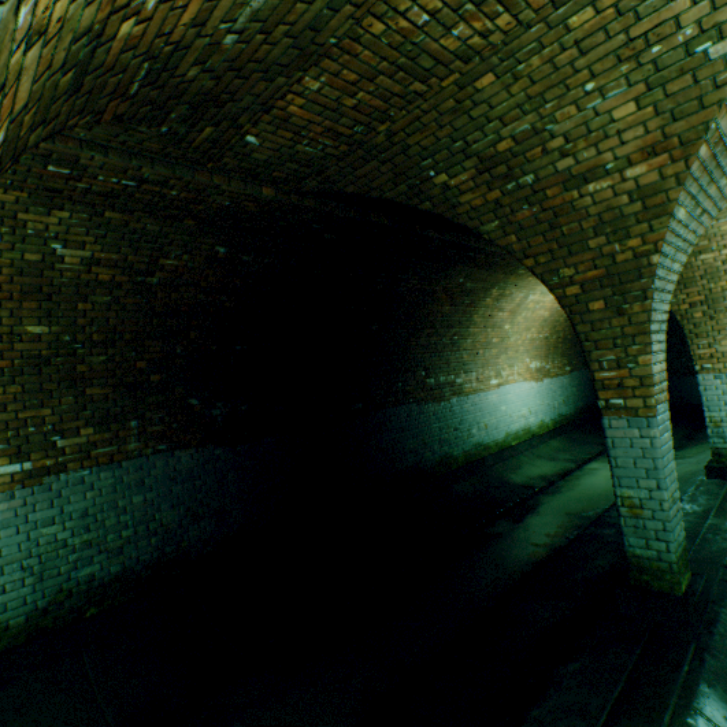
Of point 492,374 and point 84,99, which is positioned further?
point 492,374

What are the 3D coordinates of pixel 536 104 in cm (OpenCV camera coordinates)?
(122, -181, 308)

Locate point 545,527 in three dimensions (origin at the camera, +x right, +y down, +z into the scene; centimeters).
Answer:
(320, 288, 755)

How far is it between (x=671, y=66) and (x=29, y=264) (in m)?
5.37

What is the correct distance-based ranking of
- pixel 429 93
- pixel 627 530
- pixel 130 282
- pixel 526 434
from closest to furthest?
pixel 429 93, pixel 627 530, pixel 130 282, pixel 526 434

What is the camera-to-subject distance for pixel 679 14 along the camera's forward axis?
7.98ft

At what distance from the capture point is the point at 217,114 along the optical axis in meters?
2.89

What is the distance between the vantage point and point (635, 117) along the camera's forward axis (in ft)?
9.75

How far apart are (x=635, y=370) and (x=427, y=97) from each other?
2860mm

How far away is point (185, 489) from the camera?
5.86m

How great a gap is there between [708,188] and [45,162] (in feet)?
16.7

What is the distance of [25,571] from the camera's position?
4.65 metres

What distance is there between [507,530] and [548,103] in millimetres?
6766

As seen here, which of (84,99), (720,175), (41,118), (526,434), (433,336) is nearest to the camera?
(41,118)

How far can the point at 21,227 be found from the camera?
3.94 meters

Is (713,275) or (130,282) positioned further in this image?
(713,275)

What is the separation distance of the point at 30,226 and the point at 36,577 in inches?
142

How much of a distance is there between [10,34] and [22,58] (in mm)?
213

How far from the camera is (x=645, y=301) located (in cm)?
369

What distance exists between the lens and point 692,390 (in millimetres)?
15852

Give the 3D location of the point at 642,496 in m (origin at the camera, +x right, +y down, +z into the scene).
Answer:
(2.54, 1.21, 3.90)

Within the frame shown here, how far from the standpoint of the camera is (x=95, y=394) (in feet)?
17.0

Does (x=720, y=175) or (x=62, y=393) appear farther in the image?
(x=62, y=393)
